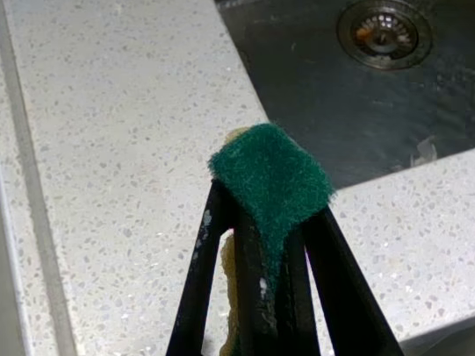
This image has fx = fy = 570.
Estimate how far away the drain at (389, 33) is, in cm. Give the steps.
Physical span ≈ 11.7 cm
Edge pixels: (338, 33), (430, 33)
Span in the image = 430 - 338 = 92 px
Distance from the camera = focal length · physical span / span in the image = 570 · 11.7 / 92 = 72.5 cm
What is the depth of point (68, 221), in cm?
35.0
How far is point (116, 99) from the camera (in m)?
0.395
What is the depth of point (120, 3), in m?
0.441
